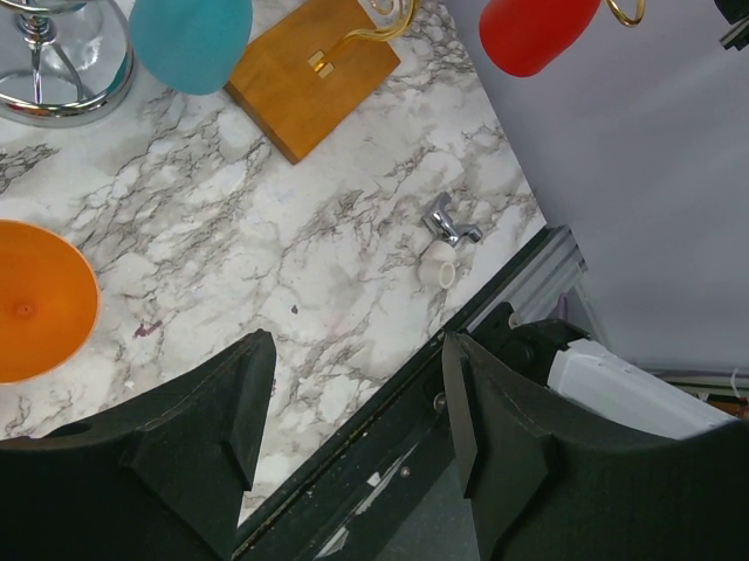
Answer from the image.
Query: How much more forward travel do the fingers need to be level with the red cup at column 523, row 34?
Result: 343 millimetres
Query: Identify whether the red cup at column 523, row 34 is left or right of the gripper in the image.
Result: Right
